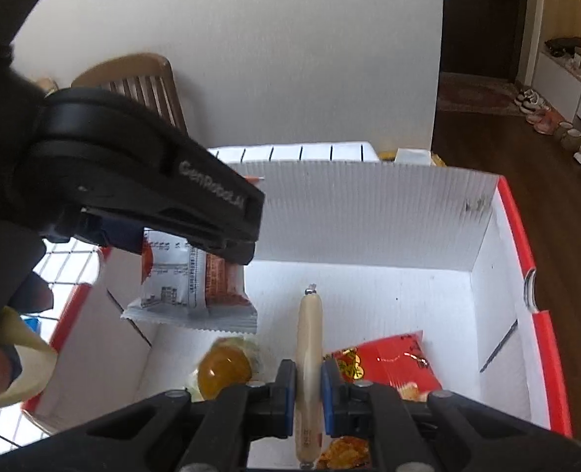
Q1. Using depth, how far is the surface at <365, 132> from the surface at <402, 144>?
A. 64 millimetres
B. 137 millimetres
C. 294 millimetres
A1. B

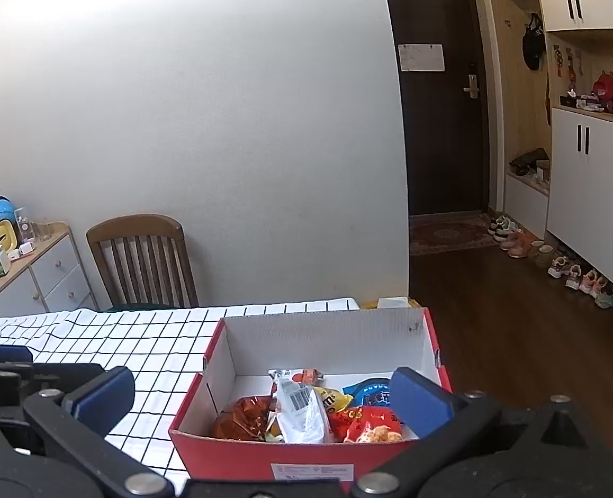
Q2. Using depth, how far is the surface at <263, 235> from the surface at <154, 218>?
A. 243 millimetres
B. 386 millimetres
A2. B

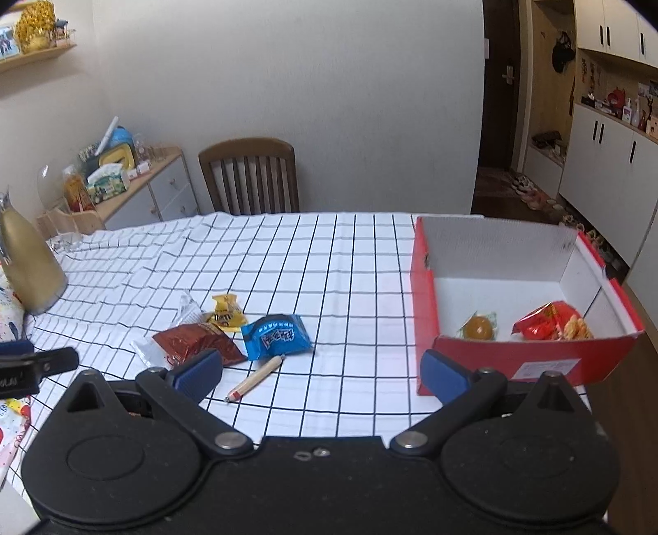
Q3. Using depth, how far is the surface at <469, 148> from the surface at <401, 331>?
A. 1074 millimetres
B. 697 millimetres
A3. A

